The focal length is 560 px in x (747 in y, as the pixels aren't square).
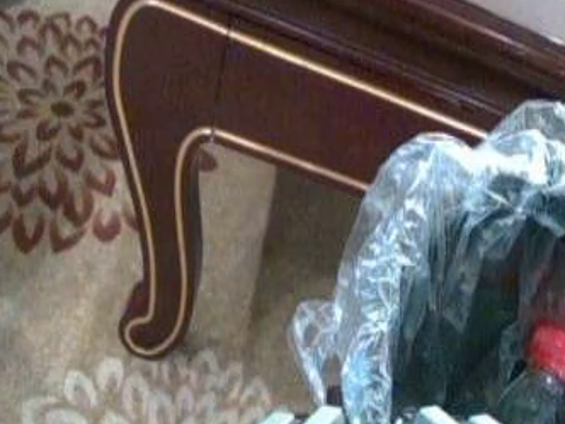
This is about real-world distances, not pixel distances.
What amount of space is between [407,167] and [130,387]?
25.95 inches

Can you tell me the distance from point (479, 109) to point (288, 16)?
0.212m

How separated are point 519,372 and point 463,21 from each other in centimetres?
30.6

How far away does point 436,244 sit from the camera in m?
0.204

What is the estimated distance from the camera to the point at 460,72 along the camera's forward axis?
1.803 feet

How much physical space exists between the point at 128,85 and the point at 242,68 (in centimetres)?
12.6

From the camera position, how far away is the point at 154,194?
0.674 m

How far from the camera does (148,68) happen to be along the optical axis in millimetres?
599

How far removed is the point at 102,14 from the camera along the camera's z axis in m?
1.316

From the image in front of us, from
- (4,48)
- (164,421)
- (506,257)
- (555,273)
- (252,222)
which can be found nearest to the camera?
(506,257)

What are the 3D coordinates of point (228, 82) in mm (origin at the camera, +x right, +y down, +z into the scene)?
(-55, -103, 593)

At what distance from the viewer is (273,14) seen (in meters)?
0.552

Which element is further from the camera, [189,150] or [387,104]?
[189,150]

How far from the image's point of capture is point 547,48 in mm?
506

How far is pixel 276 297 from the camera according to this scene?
937mm

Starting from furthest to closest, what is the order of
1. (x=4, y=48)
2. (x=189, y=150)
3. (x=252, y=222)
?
(x=4, y=48) > (x=252, y=222) > (x=189, y=150)

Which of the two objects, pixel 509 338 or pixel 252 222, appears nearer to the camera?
pixel 509 338

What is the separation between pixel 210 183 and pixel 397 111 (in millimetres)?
552

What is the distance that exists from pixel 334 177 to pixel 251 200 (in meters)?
0.457

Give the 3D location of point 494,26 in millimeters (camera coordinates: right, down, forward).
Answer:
(201, -133, 504)

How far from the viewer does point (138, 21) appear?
57.7 cm

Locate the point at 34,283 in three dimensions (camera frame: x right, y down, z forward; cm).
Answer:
(-35.8, 7.8, 84.8)

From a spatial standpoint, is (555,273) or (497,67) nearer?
(555,273)
